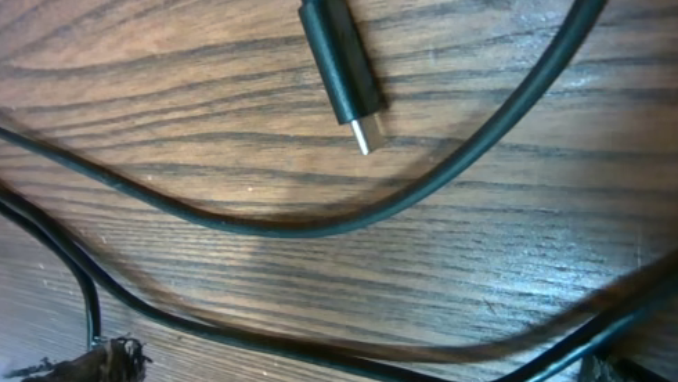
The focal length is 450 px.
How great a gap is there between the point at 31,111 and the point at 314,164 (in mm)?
118

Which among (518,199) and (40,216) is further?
(40,216)

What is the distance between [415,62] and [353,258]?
0.052m

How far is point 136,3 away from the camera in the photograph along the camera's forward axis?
4.64 inches

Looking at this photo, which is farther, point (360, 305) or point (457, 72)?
point (360, 305)

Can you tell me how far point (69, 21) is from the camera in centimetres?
13.4

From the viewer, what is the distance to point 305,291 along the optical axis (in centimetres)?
12.9

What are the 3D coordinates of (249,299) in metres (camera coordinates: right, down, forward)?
(-0.028, 0.035, 0.144)

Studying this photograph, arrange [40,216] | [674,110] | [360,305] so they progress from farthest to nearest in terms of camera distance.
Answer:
[40,216], [360,305], [674,110]

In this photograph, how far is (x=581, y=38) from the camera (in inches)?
2.78

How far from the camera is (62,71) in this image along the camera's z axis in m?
0.145

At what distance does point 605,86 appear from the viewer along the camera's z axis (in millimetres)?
72

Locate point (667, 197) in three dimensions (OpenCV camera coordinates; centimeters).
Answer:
(5.6, 0.1, 7.3)

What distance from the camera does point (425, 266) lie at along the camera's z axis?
10.5cm

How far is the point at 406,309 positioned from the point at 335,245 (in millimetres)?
24

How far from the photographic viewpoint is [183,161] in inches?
5.25

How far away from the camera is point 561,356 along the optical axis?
9.3 cm

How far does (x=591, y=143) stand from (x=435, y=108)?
2.9 centimetres

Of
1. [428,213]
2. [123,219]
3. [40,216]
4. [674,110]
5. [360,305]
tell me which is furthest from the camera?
[40,216]

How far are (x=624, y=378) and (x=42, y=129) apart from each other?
0.188 meters

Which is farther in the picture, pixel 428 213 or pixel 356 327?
pixel 356 327

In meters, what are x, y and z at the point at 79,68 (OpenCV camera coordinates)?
(-0.078, -0.037, 0.140)
